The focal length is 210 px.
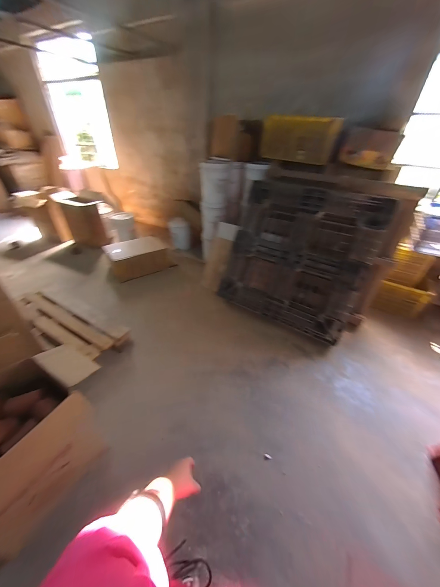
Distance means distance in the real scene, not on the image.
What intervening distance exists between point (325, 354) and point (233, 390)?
748 millimetres

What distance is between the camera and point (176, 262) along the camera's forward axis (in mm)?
2524

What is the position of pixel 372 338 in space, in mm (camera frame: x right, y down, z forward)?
(1179, 348, 1662)

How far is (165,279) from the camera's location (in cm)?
233.1

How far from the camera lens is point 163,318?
5.923ft

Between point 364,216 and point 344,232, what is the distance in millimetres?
161

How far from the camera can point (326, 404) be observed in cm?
128.5

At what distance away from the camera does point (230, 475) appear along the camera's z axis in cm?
104.8

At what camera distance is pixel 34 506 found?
76.1 cm

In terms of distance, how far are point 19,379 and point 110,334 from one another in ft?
2.365

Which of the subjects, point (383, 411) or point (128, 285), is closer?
point (383, 411)

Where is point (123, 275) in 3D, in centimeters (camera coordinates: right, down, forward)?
(-98.3, -17.8, 218.6)

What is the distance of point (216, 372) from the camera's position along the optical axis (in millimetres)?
1543

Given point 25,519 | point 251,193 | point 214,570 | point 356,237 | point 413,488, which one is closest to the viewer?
point 25,519

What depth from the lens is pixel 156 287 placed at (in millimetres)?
2161

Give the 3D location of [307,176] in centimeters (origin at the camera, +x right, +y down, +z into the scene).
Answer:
(81.7, -109.8, 201.5)

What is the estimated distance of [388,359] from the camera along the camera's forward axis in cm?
156.5

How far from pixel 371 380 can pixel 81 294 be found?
2473 millimetres

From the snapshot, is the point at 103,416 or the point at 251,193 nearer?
the point at 103,416

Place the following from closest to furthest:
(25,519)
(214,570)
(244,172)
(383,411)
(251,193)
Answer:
(25,519) < (214,570) < (383,411) < (251,193) < (244,172)

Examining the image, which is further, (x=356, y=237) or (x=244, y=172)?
(x=244, y=172)

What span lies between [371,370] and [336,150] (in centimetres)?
177.8

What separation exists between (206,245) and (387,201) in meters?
1.658
